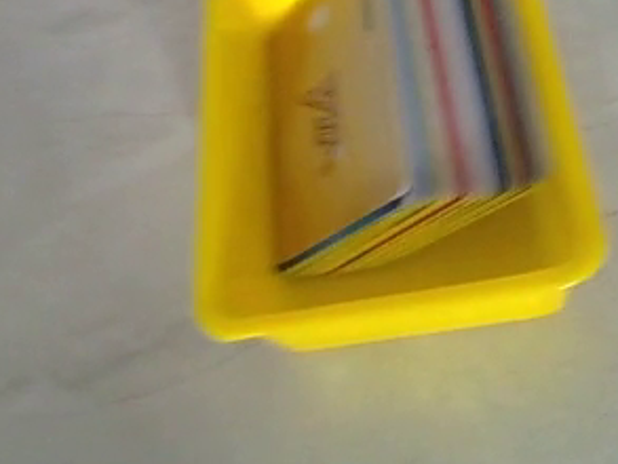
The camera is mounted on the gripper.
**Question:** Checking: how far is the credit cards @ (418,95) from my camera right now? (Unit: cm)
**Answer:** 21.5 cm.

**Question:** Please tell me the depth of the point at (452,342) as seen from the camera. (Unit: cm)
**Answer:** 22.0 cm.

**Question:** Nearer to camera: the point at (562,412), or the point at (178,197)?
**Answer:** The point at (562,412).

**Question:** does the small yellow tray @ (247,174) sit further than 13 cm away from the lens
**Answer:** Yes.

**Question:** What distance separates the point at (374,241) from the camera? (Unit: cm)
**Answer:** 22.0 cm.

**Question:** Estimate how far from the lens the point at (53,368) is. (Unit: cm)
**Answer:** 25.4 cm.

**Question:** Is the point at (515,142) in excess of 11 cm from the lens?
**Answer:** Yes.

